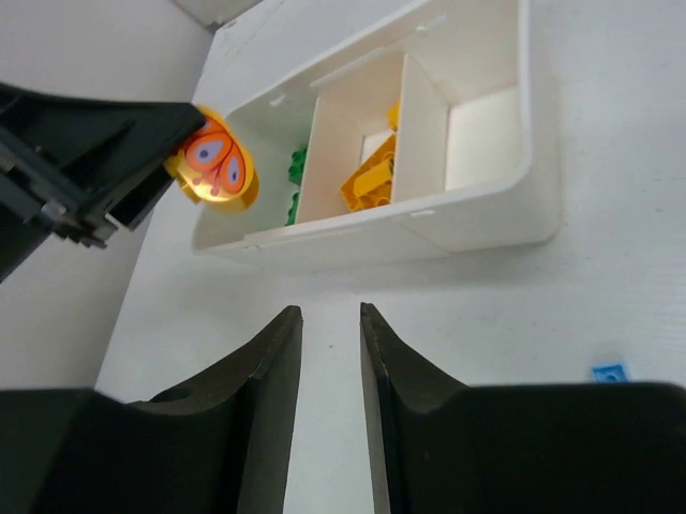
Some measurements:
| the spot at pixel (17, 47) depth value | 60.6 cm. |
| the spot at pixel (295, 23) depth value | 55.8 cm. |
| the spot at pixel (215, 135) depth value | 24.0 cm. |
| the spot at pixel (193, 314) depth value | 50.6 cm. |
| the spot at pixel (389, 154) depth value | 31.7 cm. |
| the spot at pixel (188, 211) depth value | 60.1 cm. |
